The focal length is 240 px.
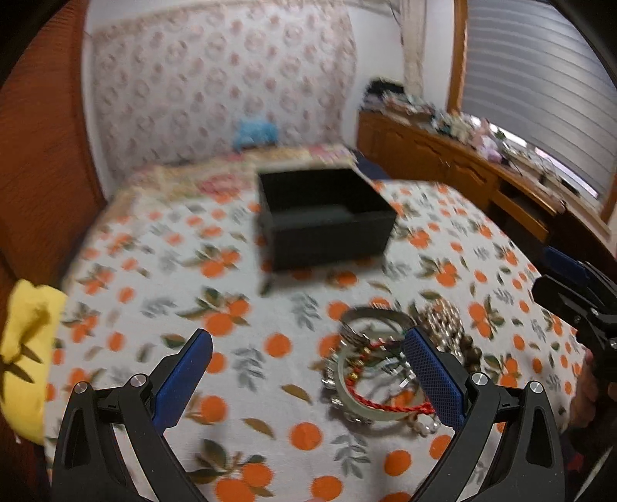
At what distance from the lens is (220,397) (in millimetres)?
143

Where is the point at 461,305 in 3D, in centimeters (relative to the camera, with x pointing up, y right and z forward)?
(-4.5, 16.5, 21.3)

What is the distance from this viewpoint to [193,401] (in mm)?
137

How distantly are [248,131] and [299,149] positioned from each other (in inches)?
28.50

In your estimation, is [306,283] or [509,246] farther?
[509,246]

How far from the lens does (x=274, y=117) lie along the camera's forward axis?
1.779 meters

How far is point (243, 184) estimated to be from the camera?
1023 millimetres

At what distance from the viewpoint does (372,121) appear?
1.828 metres

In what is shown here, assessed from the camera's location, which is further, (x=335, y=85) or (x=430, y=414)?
(x=335, y=85)

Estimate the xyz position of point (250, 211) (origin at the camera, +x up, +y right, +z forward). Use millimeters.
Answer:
(69, -78, 311)

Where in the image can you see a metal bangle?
(372, 315)

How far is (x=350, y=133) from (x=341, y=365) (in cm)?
238.1

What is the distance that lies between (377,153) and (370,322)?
206.4cm

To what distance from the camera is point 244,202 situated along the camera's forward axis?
327 mm

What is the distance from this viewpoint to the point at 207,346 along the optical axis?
10.1 centimetres

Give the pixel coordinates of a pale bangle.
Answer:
[347,390]

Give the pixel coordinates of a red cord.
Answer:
[397,409]

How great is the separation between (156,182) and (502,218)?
6.346 feet

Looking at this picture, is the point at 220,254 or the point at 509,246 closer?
the point at 220,254

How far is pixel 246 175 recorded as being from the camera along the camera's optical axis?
3.612ft
